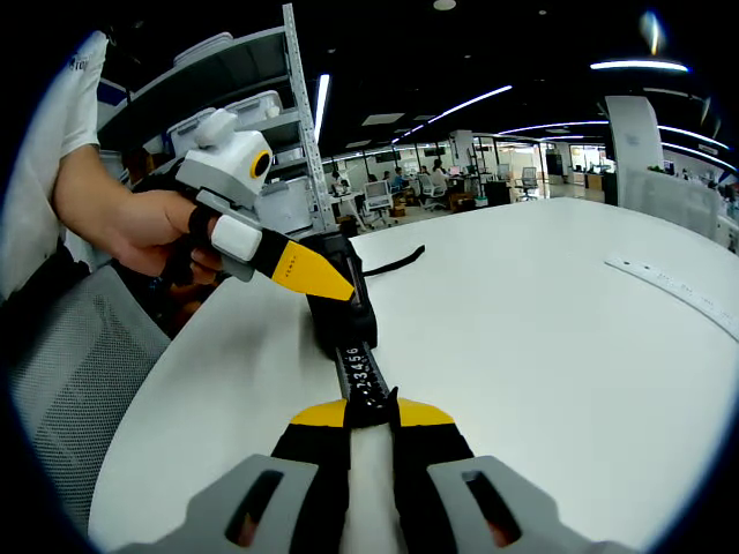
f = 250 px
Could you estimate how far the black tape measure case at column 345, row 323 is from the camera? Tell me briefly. 16.2 cm, roughly.
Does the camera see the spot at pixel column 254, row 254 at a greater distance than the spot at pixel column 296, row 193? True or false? false
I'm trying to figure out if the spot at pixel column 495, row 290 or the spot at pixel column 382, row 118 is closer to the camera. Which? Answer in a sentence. It's the spot at pixel column 495, row 290.
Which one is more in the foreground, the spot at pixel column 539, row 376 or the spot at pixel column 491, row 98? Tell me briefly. Closer: the spot at pixel column 539, row 376
